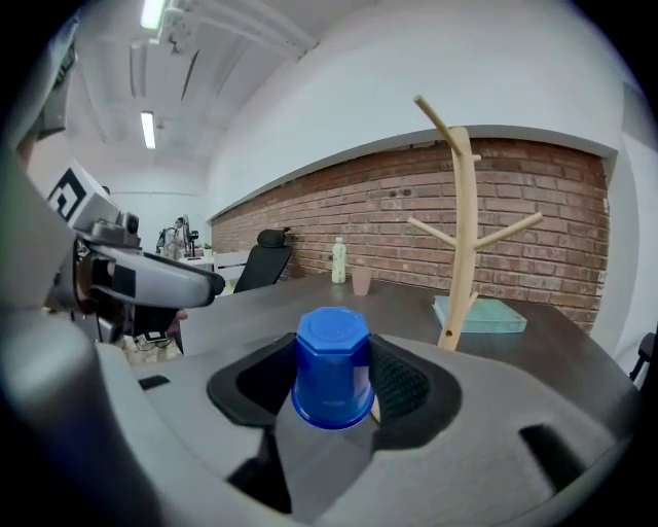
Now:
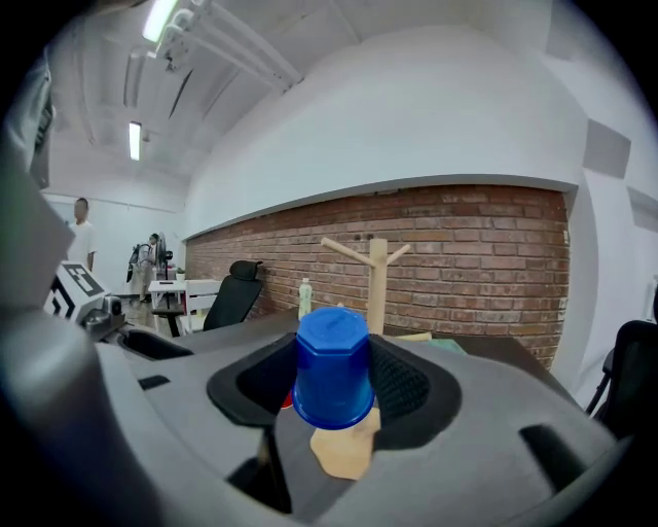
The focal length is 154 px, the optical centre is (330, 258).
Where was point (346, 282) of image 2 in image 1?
[382, 242]
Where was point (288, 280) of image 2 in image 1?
[317, 245]
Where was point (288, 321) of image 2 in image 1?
[320, 285]
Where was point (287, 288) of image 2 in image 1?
[317, 253]
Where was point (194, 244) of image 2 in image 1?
[219, 222]
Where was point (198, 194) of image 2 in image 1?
[219, 173]
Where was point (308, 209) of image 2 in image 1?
[337, 169]
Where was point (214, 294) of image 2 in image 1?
[242, 265]
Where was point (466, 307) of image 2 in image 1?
[509, 269]
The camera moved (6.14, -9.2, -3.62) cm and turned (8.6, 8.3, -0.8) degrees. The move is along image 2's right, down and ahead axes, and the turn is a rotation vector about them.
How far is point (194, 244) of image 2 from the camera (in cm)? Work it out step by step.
Match in image 1: (219, 222)
Lens distortion: too large to triangulate
Estimated depth ≈ 258.5 cm
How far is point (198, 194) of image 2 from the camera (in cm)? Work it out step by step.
Match in image 1: (219, 173)
Lens distortion: too large to triangulate
Estimated depth ≈ 224.8 cm
